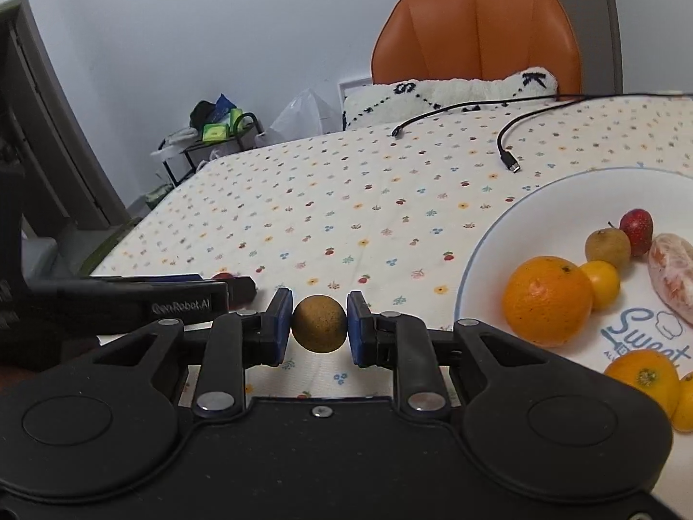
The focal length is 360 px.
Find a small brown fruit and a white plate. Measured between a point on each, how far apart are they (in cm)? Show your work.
Small brown fruit: pixel (318, 325), depth ≈ 12.1 cm
White plate: pixel (553, 220), depth ≈ 16.9 cm
Gap in the image plane ≈ 13.3 cm
Depth gap = 16.9 - 12.1 = 4.8 cm
Distance = √(gap in the image plane² + depth gap²) = √(13.3² + 4.8²) = 14.1 cm
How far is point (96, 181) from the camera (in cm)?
233.4
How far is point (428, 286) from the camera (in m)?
0.202
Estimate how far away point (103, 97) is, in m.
2.116
